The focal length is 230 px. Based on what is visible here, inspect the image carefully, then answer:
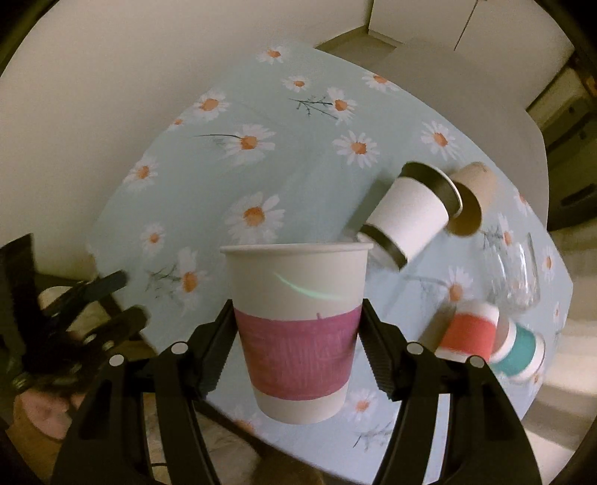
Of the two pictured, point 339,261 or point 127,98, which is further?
point 127,98

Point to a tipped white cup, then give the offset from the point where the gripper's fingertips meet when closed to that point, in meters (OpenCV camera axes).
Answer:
(410, 216), offset (0.096, -0.062, 0.044)

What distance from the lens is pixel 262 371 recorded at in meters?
0.093

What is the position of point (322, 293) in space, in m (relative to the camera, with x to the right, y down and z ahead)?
(0.010, 0.017, 0.083)

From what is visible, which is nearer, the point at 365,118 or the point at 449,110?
the point at 365,118

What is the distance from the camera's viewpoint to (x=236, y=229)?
0.236 meters

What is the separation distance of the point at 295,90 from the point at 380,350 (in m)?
0.330

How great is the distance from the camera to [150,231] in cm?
24.0

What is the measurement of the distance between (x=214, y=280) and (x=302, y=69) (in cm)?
33.4

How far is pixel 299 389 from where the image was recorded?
3.52 inches

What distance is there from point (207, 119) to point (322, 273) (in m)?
0.297

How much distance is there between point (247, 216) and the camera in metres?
0.238

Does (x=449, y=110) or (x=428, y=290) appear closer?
(x=428, y=290)

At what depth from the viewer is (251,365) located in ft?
0.322

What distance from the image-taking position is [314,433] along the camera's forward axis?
191 mm

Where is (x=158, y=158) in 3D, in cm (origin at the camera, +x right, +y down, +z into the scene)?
(-19.1, -12.4, 26.0)

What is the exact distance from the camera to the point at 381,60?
335 millimetres

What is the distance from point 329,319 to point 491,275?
273 mm

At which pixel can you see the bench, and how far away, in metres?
[305,149], 0.251 metres
